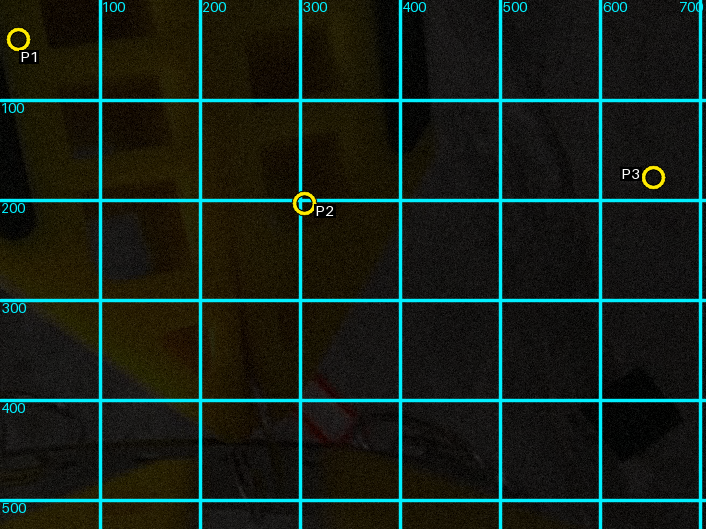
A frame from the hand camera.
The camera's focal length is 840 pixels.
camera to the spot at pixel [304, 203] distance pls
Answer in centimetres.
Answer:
10.0 cm
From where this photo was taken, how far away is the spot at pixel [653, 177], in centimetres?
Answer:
52.6 cm
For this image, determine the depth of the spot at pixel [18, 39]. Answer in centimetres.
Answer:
7.3 cm
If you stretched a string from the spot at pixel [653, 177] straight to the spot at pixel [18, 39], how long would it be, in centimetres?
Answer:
50.0 cm
